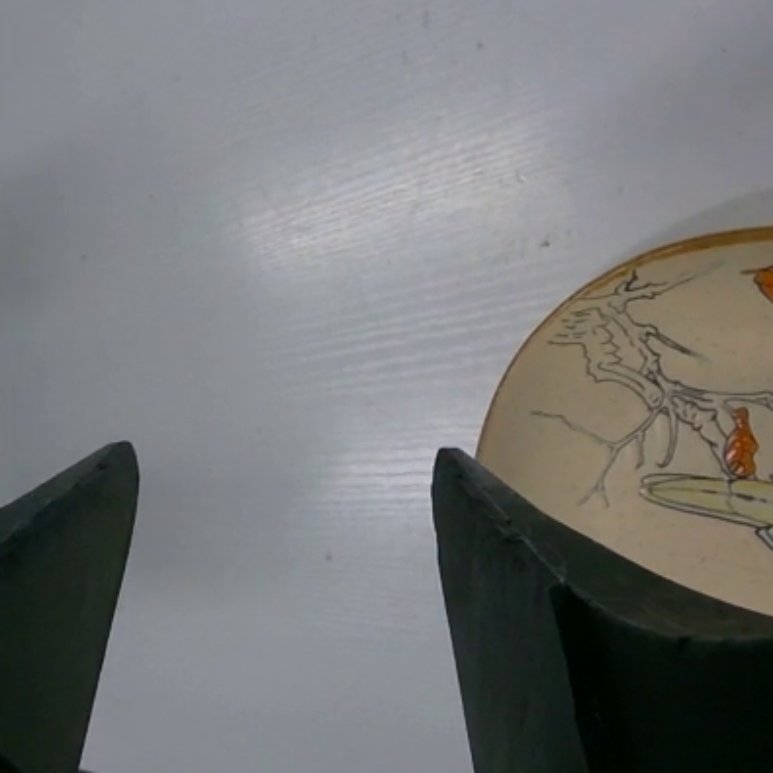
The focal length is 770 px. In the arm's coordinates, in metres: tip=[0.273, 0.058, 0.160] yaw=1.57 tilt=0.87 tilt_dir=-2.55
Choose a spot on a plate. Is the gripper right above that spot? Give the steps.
Plate: at (709, 411)
Going straight down, the gripper lands at: (504, 365)
Gap right in the image ≈ 0.058 m
Gap up in the image ≈ -0.011 m
Image right, in the arm's axes = (cos(yaw), sin(yaw)) = (cos(1.57), sin(1.57)) = (0.001, 1.000)
Image up, in the arm's axes = (-sin(yaw), cos(yaw)) = (-1.000, 0.001)
Move = gap right × image right + gap up × image up = 0.058 × (0.001, 1.000) + (-0.011) × (-1.000, 0.001) = (0.011, 0.058) m
Target = tip + move = (0.273, 0.058) + (0.011, 0.058) = (0.284, 0.116) m
Distance to move = √(0.011² + 0.058²) = 0.059 m
Lined up (within 0.02 m)? 0.059 ≥ 0.02, so no
